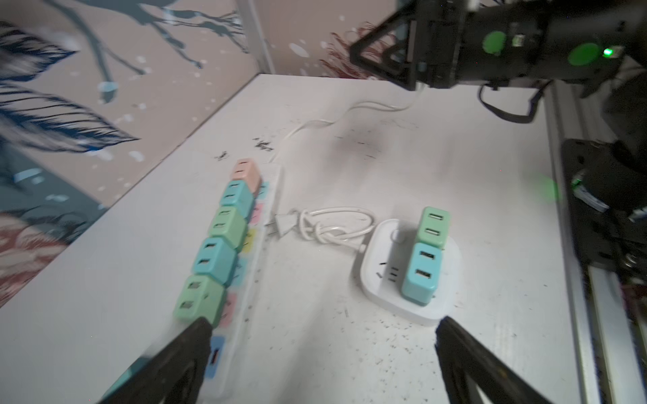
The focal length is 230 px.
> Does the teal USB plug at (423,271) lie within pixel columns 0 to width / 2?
No
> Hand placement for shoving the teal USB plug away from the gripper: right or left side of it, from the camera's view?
Left
